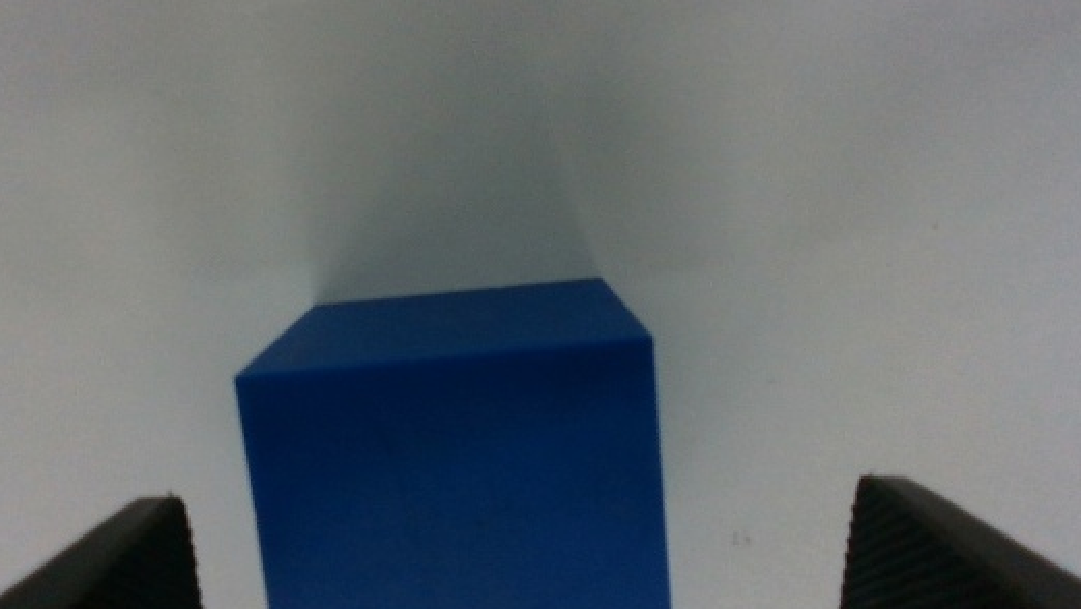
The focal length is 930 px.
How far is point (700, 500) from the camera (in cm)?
17.1
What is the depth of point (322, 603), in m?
0.122
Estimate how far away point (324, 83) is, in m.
0.156
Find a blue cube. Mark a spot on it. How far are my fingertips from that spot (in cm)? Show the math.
Where the fingertips would meet: at (532, 597), depth ≈ 11.9 cm
Blue cube: at (450, 419), depth ≈ 11.7 cm
Ahead = object depth - fingertip depth = 11.7 - 11.9 = -0.2 cm
Right of the fingertips ≈ -1.0 cm
Down from the fingertips ≈ -2.3 cm
Distance = √(ahead² + right² + down²) = √((-0.2)² + (-1.0)² + (-2.3)²) = 2.5 cm
